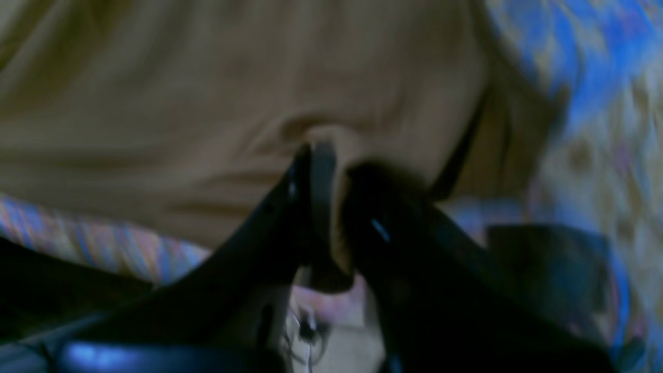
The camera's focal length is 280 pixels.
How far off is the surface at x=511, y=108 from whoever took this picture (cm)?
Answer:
Approximately 12.3 centimeters.
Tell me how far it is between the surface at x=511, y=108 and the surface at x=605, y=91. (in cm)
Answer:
Approximately 3.7 centimeters.
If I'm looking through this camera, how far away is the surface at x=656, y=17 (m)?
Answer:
Approximately 0.107 meters.
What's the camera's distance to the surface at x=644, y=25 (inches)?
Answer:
Approximately 4.3 inches.
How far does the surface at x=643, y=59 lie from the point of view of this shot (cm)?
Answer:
Approximately 11.1 centimeters.
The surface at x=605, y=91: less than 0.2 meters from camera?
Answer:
Yes.
